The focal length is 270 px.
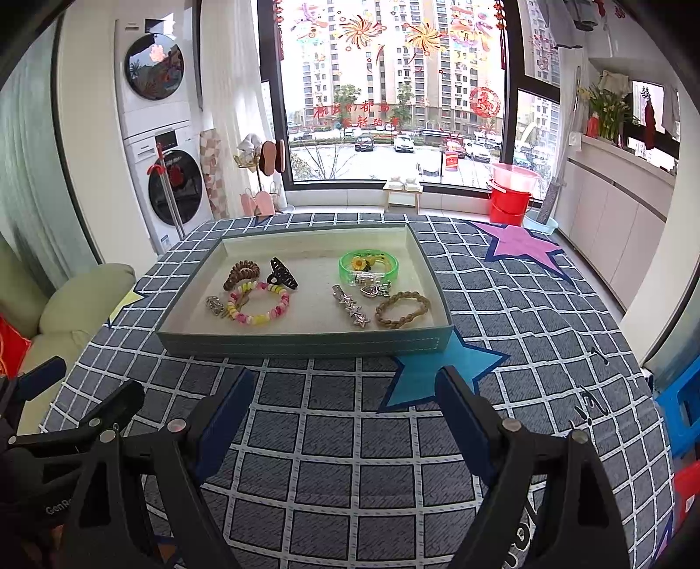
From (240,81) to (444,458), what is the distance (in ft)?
7.359

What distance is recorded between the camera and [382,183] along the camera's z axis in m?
1.896

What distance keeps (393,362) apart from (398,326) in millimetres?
41

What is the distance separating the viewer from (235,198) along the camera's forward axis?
5.992ft

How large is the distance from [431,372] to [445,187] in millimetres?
1953

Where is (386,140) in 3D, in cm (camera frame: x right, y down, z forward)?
(33.0, -118.4, 174.5)

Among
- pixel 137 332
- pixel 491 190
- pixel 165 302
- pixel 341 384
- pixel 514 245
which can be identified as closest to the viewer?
pixel 341 384

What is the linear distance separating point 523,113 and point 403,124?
3.190 ft

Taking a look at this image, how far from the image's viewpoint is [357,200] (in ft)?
6.571

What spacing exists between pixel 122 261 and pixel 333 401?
1.097m

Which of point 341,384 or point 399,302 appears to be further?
point 399,302

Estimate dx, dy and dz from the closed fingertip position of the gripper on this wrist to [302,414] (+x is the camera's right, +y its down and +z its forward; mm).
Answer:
(-33, 55, 69)

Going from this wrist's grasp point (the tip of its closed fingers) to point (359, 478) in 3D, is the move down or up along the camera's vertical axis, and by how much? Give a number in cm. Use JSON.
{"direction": "down", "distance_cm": 8.7}

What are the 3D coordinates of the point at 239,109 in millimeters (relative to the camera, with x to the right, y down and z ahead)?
(-758, -1395, 1513)

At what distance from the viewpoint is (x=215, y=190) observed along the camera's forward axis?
1.705 m

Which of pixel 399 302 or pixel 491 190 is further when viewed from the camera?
pixel 491 190

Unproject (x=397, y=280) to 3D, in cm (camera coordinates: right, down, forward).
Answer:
(6.6, -2.2, 32.4)

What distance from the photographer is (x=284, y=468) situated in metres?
0.162

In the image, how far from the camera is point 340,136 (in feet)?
5.840

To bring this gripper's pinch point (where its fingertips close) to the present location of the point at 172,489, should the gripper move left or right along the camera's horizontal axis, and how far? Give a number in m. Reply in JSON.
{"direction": "left", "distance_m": 0.043}

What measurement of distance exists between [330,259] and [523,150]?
2114 millimetres

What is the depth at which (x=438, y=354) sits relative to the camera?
236mm

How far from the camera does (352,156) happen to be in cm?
186.7

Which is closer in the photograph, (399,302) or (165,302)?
(399,302)

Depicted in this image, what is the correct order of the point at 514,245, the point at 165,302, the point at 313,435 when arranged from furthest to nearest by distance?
the point at 514,245 → the point at 165,302 → the point at 313,435

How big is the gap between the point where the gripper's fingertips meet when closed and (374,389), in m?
0.096

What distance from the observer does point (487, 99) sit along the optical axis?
1343 millimetres
